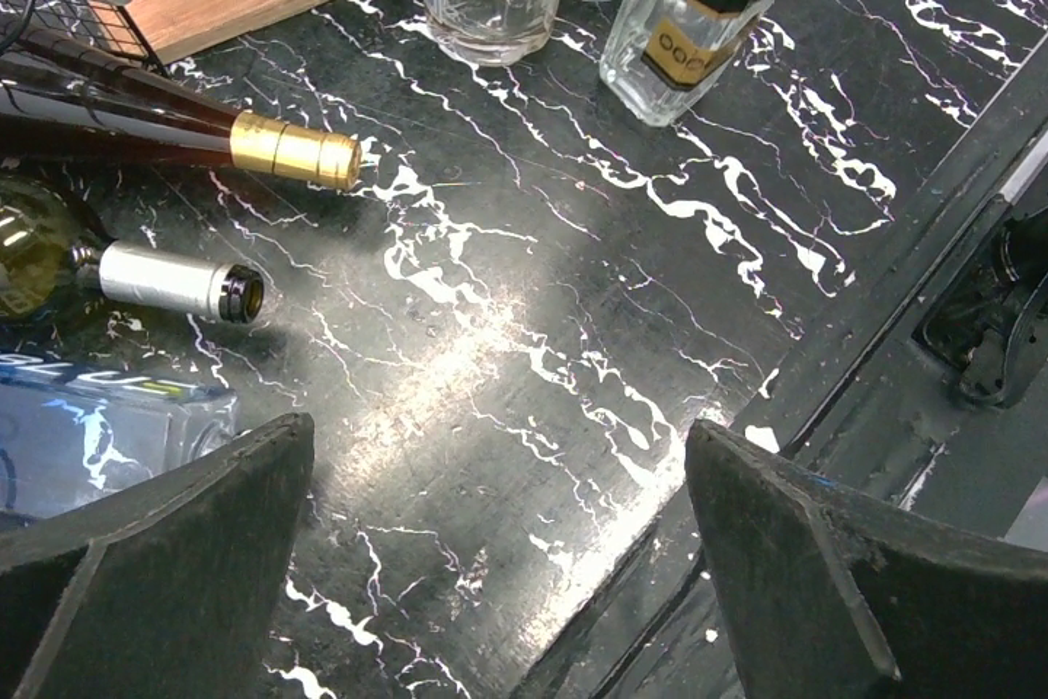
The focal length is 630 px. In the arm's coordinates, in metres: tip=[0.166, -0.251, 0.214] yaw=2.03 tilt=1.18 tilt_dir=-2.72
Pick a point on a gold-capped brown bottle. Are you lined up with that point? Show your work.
Gold-capped brown bottle: pixel (53, 102)
Spot straight below the gripper: (467, 497)
Error right in the image: about -0.216 m
Error up in the image: about 0.188 m
Image right, in the arm's axes = (cos(yaw), sin(yaw)) = (cos(2.03), sin(2.03)) = (-0.443, 0.896)
Image up, in the arm's axes = (-sin(yaw), cos(yaw)) = (-0.896, -0.443)
Move = error right * image right + error up * image up = -0.216 * (-0.443, 0.896) + 0.188 * (-0.896, -0.443) = (-0.073, -0.277) m
Target = tip + move = (0.166, -0.251) + (-0.073, -0.277) = (0.093, -0.528) m
Distance to move = sqrt((-0.073)^2 + (-0.277)^2) = 0.286 m
Lined up (within 0.02 m)? 0.286 >= 0.02, so no
